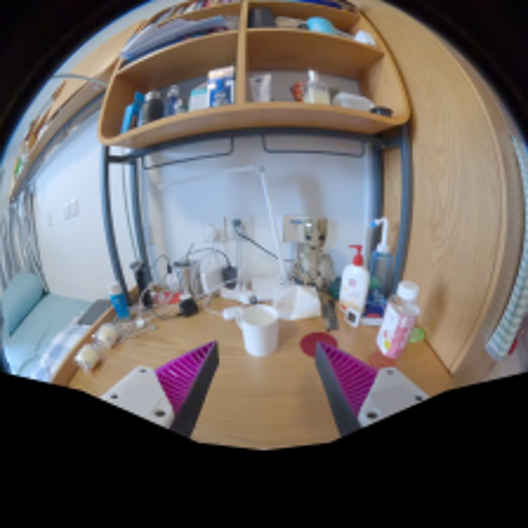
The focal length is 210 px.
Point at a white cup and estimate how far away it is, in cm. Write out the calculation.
Pixel: (258, 328)
Endpoints: (243, 331), (276, 331)
Size in pixels = 276 - 243 = 33 px
Real size ≈ 6.4 cm
Distance from the camera = focal length * real size / size in pixels = 210 * 6.4 / 33 = 40.7 cm
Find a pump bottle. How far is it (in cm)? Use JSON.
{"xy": [357, 286], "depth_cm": 48.1}
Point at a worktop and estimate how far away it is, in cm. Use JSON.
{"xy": [236, 401], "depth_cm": 30.0}
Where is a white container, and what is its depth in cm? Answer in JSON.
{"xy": [300, 300], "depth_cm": 52.3}
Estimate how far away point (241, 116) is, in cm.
36.9
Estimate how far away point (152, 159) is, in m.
0.58
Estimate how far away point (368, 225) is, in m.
0.66
